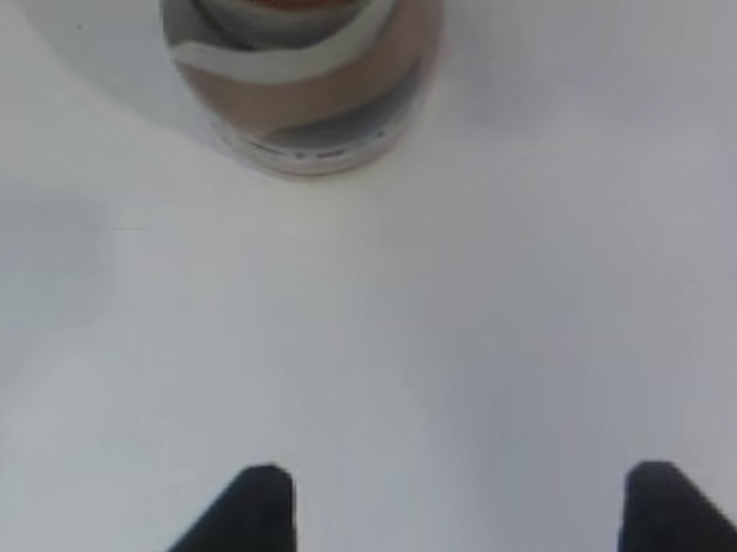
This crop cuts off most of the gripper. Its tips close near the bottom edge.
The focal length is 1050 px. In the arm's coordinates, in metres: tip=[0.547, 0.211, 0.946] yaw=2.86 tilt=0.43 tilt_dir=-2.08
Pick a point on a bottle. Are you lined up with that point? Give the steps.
Bottle: pixel (301, 7)
Spot straight below the gripper: (386, 404)
Error right in the image ≈ -0.021 m
Error up in the image ≈ 0.072 m
Image right, in the arm's axes = (cos(yaw), sin(yaw)) = (cos(2.86), sin(2.86)) = (-0.961, 0.278)
Image up, in the arm's axes = (-sin(yaw), cos(yaw)) = (-0.278, -0.961)
Move = error right * image right + error up * image up = -0.021 * (-0.961, 0.278) + 0.072 * (-0.278, -0.961) = (0.000, -0.075) m
New position = tip + move = (0.547, 0.211) + (0.000, -0.075) = (0.547, 0.136) m
Distance to move = sqrt(0.000^2 + (-0.075)^2) = 0.075 m
Lined up (within 0.02 m)? 0.075 >= 0.02, so no
